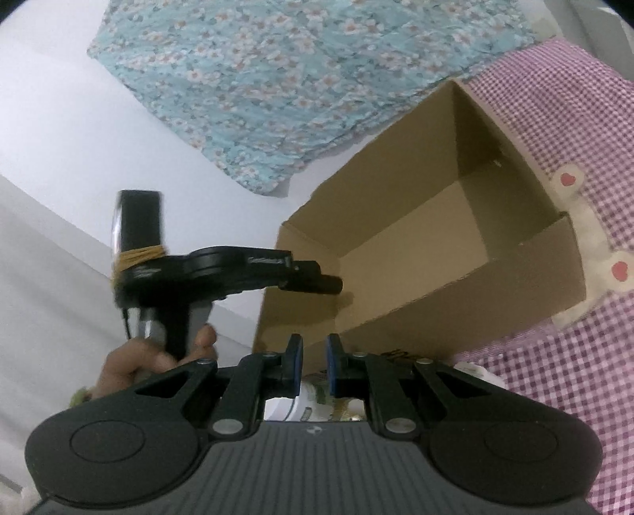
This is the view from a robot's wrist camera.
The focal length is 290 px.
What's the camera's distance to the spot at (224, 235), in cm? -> 98.4 cm, roughly.
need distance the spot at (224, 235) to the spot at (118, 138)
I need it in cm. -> 55.3 cm
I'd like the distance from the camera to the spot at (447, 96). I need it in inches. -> The depth is 9.3 in.
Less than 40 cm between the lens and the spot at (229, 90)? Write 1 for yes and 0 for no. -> 0
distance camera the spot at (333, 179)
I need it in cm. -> Somewhere near 34.4 cm.
